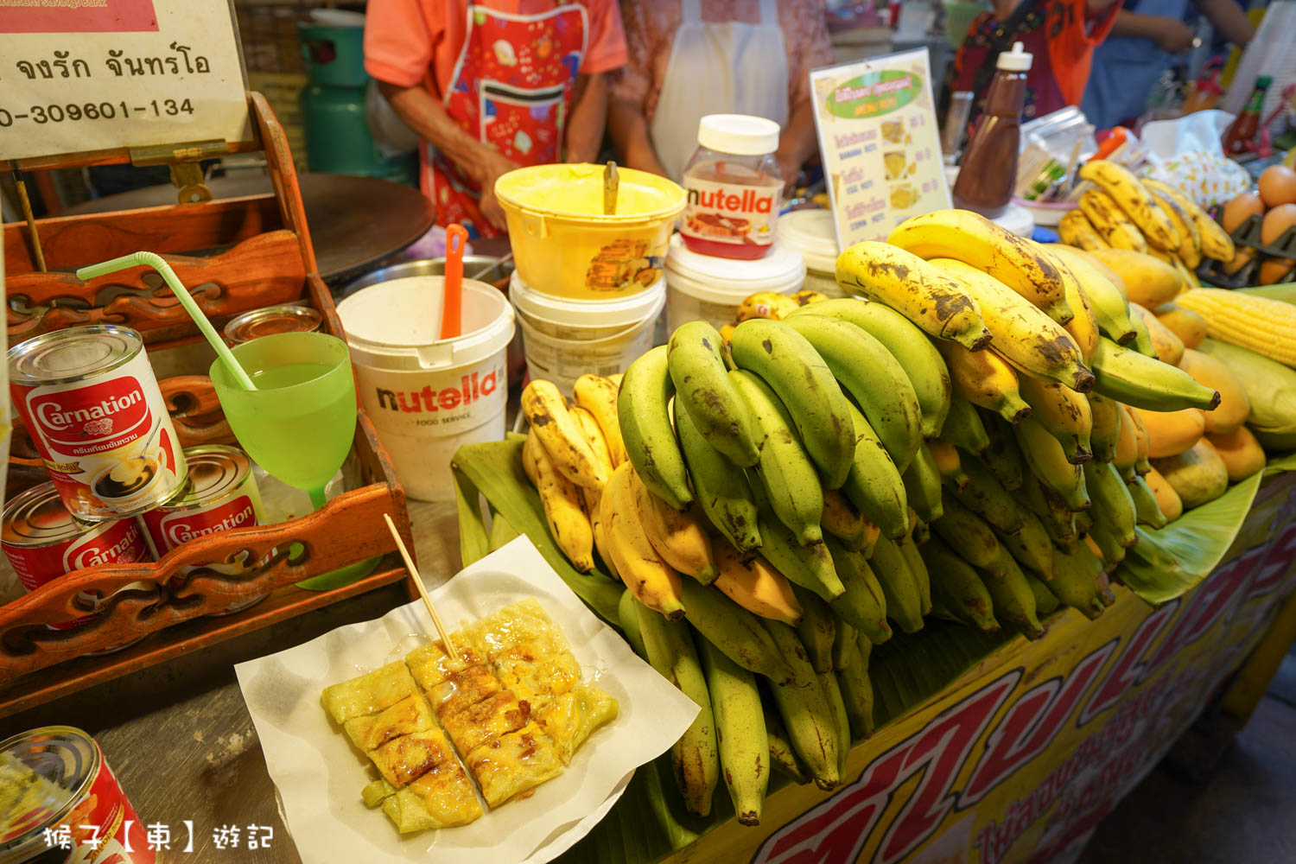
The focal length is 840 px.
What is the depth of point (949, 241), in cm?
53.2
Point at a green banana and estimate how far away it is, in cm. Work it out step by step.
Position in the image: (694, 687)
Endpoints: (655, 612), (709, 811)
Apparent span = sqrt((709 - 655)^2 + (811 - 612)^2) = 206 px
Physical span: about 12.2 cm
Depth = focal length * physical span / apparent span = 840 * 12.2 / 206 = 49.7 cm
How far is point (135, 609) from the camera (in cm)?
47.8
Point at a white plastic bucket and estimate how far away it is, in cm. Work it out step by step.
Position in the image: (428, 375)
Endpoints: (415, 276), (443, 498)
Apparent span = sqrt((443 - 415)^2 + (498 - 276)^2) = 224 px
Physical span: about 17.8 cm
Depth = focal length * physical span / apparent span = 840 * 17.8 / 224 = 66.8 cm
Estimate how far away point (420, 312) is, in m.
0.742
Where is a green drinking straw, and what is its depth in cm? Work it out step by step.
Position in the image: (181, 297)
Endpoints: (114, 258), (256, 385)
Apparent span = sqrt((256 - 114)^2 + (385 - 258)^2) = 191 px
Physical span: about 11.4 cm
Depth = focal length * physical span / apparent span = 840 * 11.4 / 191 = 50.1 cm
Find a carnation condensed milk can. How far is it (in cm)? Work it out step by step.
Position in the image: (98, 420)
Endpoints: (54, 332), (144, 508)
Apparent span = sqrt((144 - 54)^2 + (508 - 332)^2) = 198 px
Physical span: about 11.0 cm
Depth = focal length * physical span / apparent span = 840 * 11.0 / 198 = 46.7 cm
